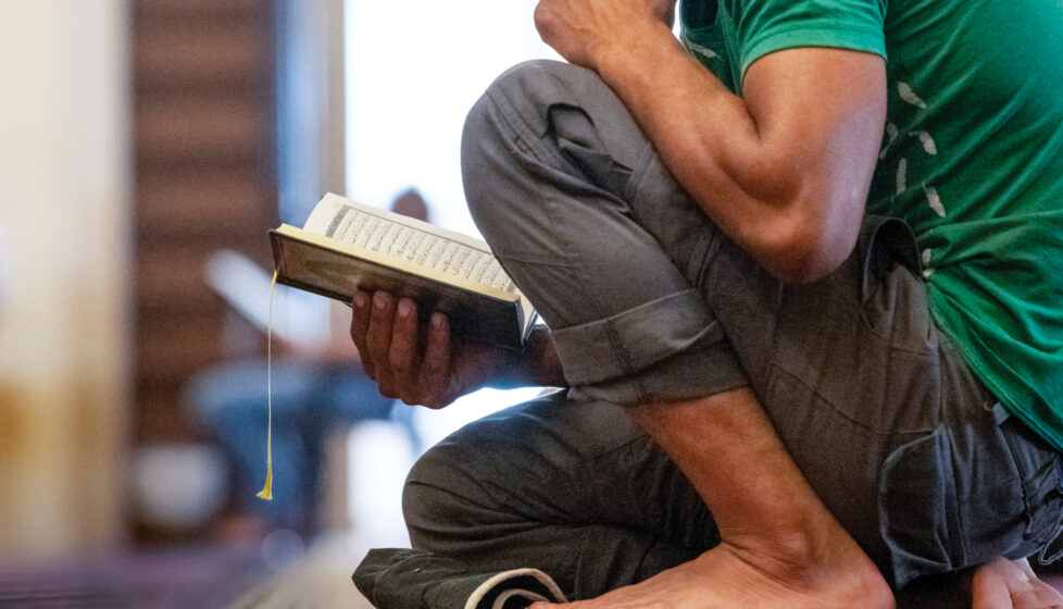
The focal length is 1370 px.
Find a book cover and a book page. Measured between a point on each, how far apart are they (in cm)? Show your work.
Book cover: pixel (402, 268), depth ≈ 100.5 cm
Book page: pixel (413, 245), depth ≈ 106.0 cm
Difference in the image plane ≈ 1.9 cm
Depth difference = 106.0 - 100.5 = 5.5 cm
Straight-line distance = √(difference in the image plane² + depth difference²) = √(1.9² + 5.5²) = 5.8 cm
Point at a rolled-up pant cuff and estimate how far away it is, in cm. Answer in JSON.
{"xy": [650, 355], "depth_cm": 90.1}
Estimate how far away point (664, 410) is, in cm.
91.9
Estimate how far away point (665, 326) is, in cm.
90.0
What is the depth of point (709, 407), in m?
0.91
